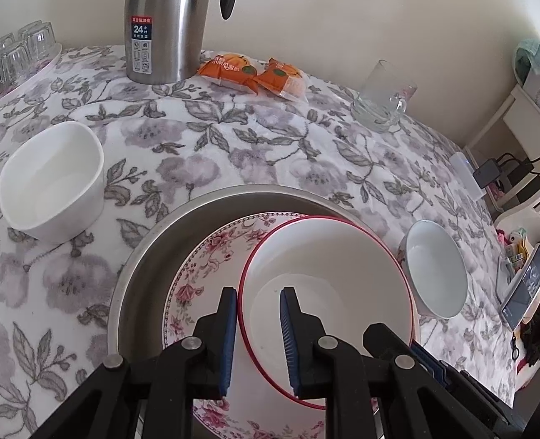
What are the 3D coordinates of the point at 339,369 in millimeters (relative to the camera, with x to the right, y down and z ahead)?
(21, 44, 65)

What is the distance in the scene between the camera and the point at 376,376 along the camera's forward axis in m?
0.07

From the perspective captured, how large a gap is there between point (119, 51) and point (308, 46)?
38.3cm

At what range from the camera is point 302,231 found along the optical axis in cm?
16.0

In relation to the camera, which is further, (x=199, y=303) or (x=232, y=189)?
(x=232, y=189)

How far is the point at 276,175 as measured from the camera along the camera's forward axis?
0.956 ft

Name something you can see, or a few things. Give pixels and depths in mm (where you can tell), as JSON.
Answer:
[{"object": "steel jug", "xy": [165, 14]}, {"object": "small white bowl", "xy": [53, 180], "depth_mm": 203}, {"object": "red-rimmed bowl", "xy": [324, 276], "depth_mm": 183}]

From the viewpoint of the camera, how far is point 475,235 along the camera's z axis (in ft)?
1.21

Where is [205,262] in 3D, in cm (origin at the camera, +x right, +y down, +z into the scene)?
(-4.4, 2.9, 17.1)

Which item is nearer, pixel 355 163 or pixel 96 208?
pixel 96 208

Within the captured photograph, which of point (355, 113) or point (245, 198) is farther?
point (355, 113)

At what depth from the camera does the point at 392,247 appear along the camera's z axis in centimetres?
28.8

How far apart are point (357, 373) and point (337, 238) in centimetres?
11.2

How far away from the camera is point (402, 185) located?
0.34 metres

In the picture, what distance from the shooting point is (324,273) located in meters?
0.18

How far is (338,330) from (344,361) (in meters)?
0.11

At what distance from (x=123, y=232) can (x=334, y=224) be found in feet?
0.60

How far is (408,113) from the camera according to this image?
0.53 metres
